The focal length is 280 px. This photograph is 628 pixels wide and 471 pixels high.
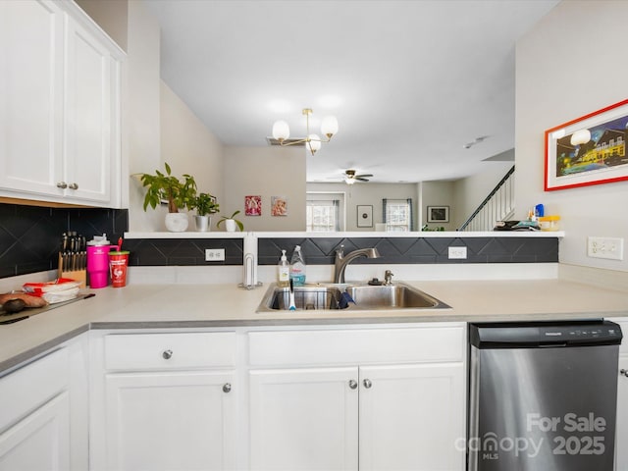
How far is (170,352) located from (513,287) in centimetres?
166

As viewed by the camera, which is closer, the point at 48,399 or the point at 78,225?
the point at 48,399

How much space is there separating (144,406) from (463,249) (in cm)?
177

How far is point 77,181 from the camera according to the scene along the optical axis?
4.11 ft

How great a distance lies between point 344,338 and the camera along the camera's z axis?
1047 mm

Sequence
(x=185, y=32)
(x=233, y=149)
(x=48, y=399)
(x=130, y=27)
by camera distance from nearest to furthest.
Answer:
(x=48, y=399)
(x=130, y=27)
(x=185, y=32)
(x=233, y=149)

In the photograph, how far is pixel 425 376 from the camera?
1055 millimetres

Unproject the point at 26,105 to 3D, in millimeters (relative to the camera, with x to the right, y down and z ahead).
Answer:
(-1062, -481, 1029)

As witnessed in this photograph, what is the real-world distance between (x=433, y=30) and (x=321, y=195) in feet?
20.9

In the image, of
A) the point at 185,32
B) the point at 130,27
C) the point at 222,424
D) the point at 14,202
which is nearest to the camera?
the point at 222,424

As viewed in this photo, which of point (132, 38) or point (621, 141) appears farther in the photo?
point (132, 38)

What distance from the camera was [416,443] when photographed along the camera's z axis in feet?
3.45

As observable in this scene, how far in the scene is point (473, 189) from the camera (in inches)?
285

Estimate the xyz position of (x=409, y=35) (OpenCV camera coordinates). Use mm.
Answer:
(679, -1416, 1974)

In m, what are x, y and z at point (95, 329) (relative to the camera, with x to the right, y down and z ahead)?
(-0.77, 0.33, 0.98)

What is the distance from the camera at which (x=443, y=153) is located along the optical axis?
508 cm

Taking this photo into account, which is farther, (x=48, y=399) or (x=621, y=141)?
(x=621, y=141)

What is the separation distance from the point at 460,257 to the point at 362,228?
6.60m

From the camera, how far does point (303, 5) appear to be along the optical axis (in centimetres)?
170

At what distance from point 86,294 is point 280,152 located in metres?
3.70

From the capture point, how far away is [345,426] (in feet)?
3.40

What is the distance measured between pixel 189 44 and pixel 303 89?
1062mm

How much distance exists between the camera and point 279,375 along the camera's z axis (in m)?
1.02
